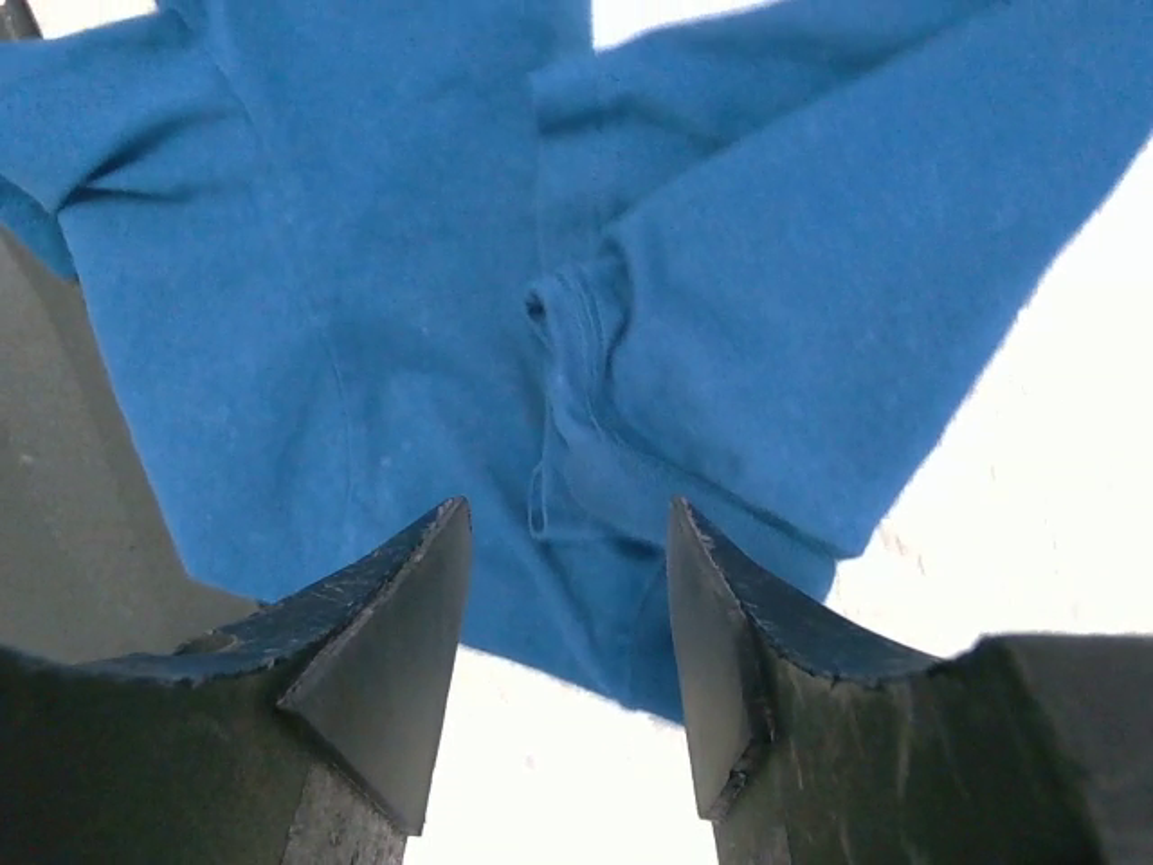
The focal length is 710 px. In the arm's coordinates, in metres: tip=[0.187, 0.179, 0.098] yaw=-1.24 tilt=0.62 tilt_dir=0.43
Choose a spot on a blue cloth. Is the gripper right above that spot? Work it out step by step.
Blue cloth: pixel (406, 256)
Where the gripper would land: (590, 434)
Offset right in the picture ~ -0.056 m
Offset up in the picture ~ 0.052 m
Picture right, in the arm's axes = (cos(yaw), sin(yaw)) = (cos(-1.24), sin(-1.24)) = (0.325, -0.946)
Picture up, in the arm's axes = (-sin(yaw), cos(yaw)) = (0.946, 0.325)
Move = offset right * picture right + offset up * picture up = -0.056 * (0.325, -0.946) + 0.052 * (0.946, 0.325) = (0.031, 0.070) m
Goal = tip + move = (0.187, 0.179) + (0.031, 0.070) = (0.218, 0.249) m
Length of the move = sqrt(0.031**2 + 0.070**2) = 0.077 m
Lined up (within 0.02 m)? 0.077 >= 0.02, so no
